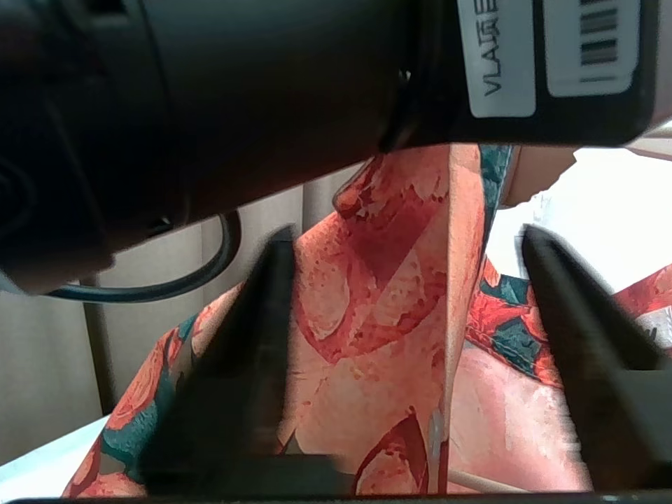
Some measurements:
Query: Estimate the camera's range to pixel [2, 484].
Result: 0.535 m
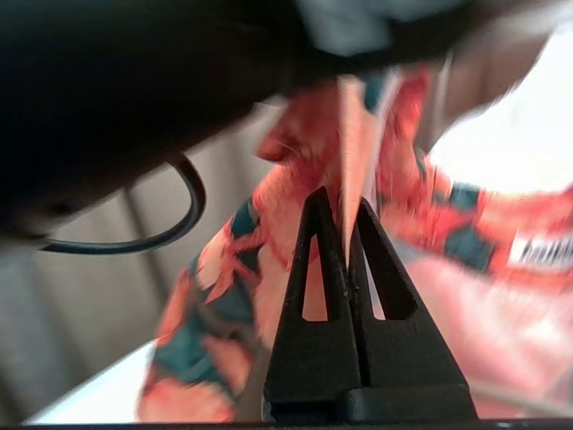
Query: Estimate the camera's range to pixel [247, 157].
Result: 1.180 m
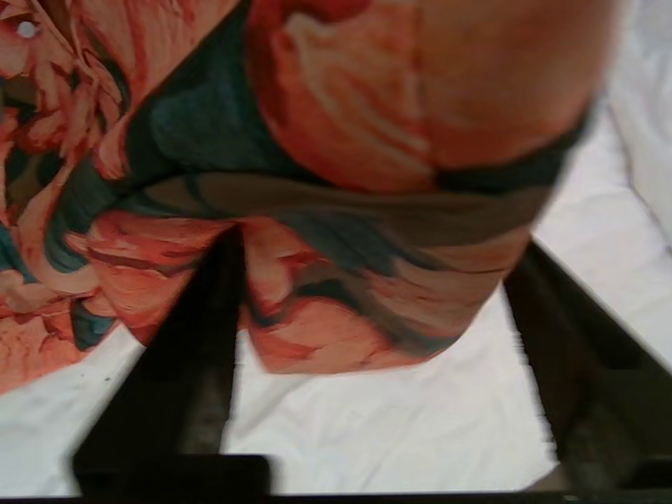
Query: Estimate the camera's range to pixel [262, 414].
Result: 0.417 m
